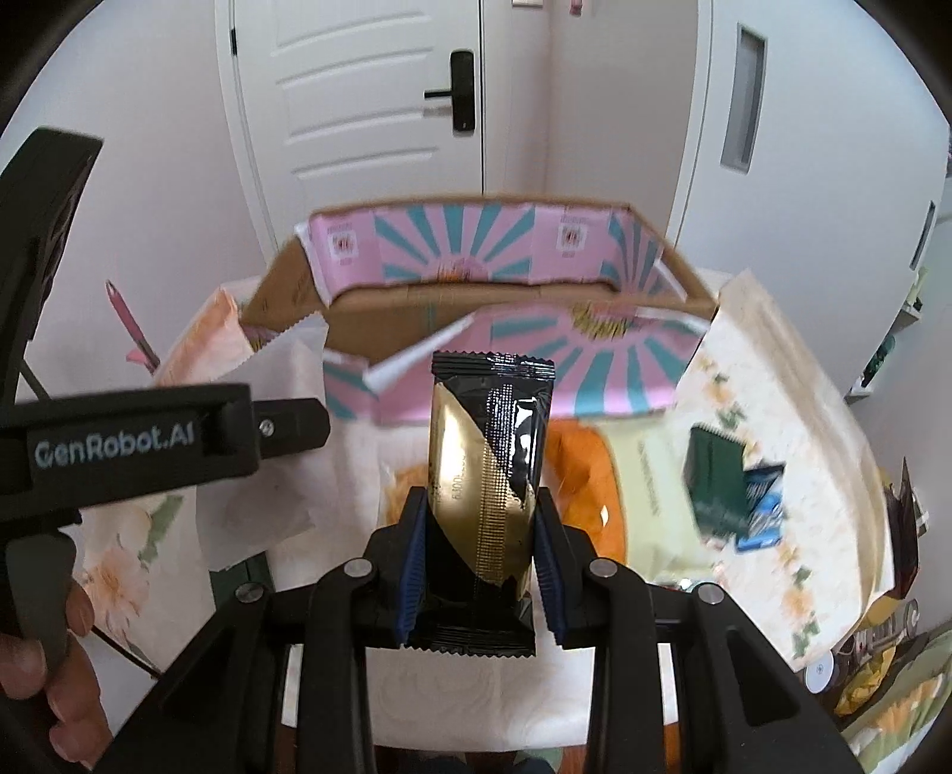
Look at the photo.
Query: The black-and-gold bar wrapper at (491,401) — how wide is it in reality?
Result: 3.1 cm
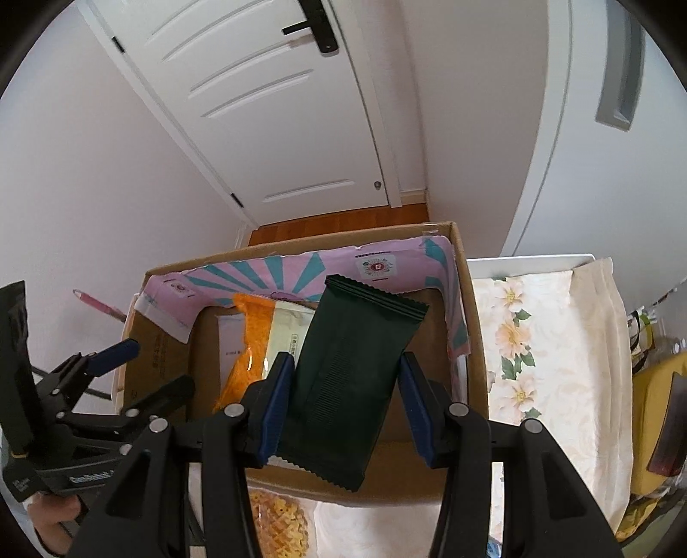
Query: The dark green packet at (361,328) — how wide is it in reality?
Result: 4.3 cm
